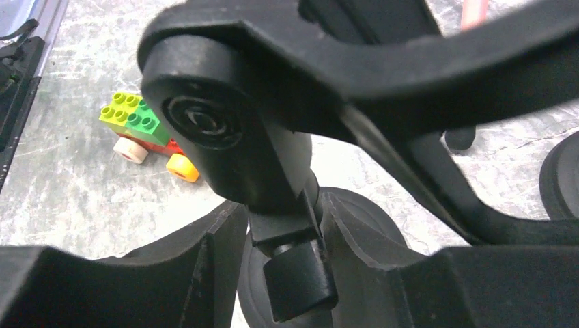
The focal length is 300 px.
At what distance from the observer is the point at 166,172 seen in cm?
27.0

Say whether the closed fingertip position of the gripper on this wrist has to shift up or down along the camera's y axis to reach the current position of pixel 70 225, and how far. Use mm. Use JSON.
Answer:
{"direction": "down", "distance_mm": 38}

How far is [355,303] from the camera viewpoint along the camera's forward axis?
67 mm

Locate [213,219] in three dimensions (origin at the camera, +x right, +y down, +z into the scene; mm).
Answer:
(-29, 20, 104)

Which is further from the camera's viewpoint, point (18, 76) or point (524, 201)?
point (18, 76)

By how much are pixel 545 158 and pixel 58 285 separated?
0.879 ft

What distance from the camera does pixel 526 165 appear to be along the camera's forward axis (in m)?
0.208

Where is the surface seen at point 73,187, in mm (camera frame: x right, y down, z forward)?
(-215, 24, 284)

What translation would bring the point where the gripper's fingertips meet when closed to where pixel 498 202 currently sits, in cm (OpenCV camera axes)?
(14.5, 0.9, 5.1)

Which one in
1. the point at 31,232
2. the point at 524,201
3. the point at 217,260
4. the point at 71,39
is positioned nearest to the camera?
the point at 217,260

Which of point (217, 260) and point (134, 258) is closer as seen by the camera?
point (134, 258)

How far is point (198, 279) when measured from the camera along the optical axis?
75mm

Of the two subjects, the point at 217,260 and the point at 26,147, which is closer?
the point at 217,260

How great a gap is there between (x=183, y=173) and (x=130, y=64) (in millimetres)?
208

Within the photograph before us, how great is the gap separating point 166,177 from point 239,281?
124 mm

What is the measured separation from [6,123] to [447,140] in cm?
46.6

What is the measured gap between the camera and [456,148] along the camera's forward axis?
0.218 metres

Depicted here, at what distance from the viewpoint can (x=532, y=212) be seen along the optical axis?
19.3cm

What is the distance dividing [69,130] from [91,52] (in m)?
0.133

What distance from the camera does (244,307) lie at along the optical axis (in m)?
0.192

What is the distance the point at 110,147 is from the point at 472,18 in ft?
1.079

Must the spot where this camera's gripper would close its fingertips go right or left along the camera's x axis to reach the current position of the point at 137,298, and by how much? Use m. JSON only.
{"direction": "left", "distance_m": 0.023}

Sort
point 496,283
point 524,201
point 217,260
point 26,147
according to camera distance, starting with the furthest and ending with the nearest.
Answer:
point 26,147 → point 524,201 → point 217,260 → point 496,283

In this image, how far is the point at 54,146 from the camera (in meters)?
0.319

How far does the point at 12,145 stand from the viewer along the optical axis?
13.08 inches

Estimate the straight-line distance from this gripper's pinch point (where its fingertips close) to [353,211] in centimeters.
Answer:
7.1

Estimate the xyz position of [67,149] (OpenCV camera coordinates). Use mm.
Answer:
(-241, -14, 312)
